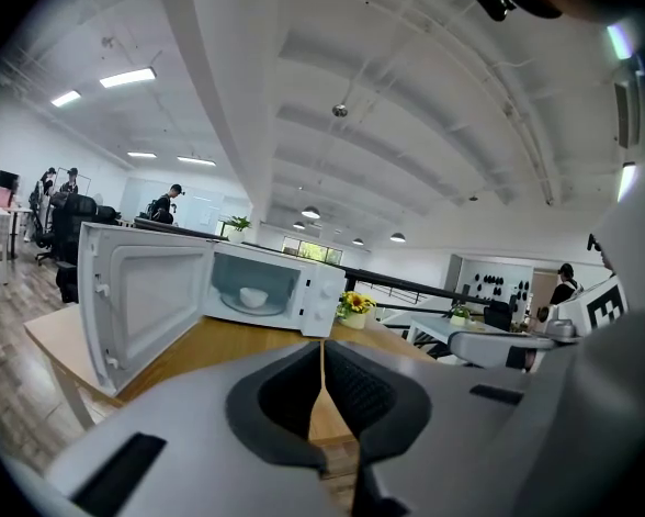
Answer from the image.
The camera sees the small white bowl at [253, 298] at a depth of fifty-three centimetres.
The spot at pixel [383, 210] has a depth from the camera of five hundred sixty-five centimetres.
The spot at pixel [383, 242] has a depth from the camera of six hundred twenty-one centimetres.
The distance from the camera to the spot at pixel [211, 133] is two hundred seventy-five centimetres.
